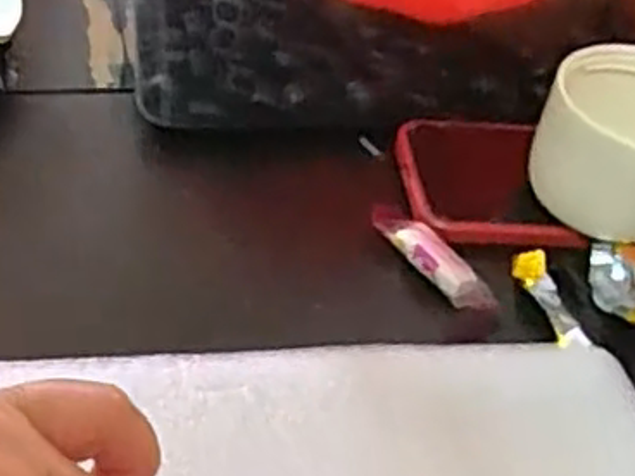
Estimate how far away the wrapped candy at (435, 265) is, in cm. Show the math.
Endpoints: (379, 205), (488, 312)
Actual size: about 5.7 cm
Size in the image = sqrt((488 - 379)^2 + (312 - 205)^2) = 153 px
Focal length: about 1010 px
Distance from the camera = focal length * actual size / size in the image = 1010 * 5.7 / 153 = 37.6 cm
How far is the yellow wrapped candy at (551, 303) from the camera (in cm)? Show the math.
Endpoints: (522, 252), (571, 345)
Actual size: about 3.9 cm
Size in the image = sqrt((571 - 522)^2 + (345 - 252)^2) = 105 px
Distance from the camera = focal length * actual size / size in the image = 1010 * 3.9 / 105 = 37.5 cm
